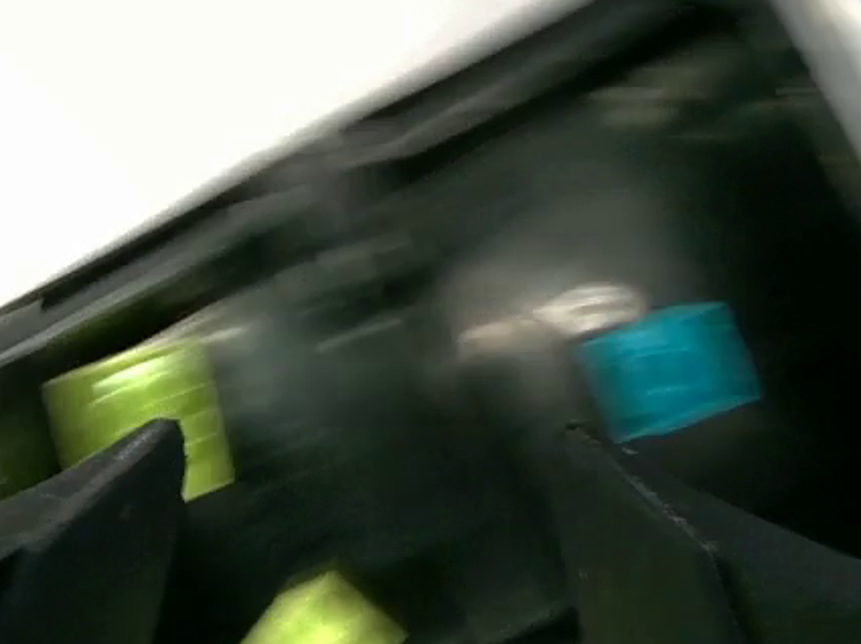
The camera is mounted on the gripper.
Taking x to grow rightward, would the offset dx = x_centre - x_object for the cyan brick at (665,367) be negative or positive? negative
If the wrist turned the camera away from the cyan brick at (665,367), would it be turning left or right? left
